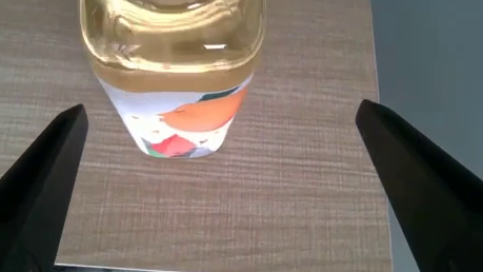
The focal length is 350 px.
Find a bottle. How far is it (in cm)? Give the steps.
Position in the image: (184, 100)
Endpoints: (87, 50), (258, 50)
Span in pixels = 258 - 87 = 171 px
Real span ≈ 5.5 cm
Depth = focal length · real span / span in pixels = 350 · 5.5 / 171 = 11.3 cm
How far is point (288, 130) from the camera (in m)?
0.246
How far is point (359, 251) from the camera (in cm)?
22.6
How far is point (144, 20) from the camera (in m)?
0.100
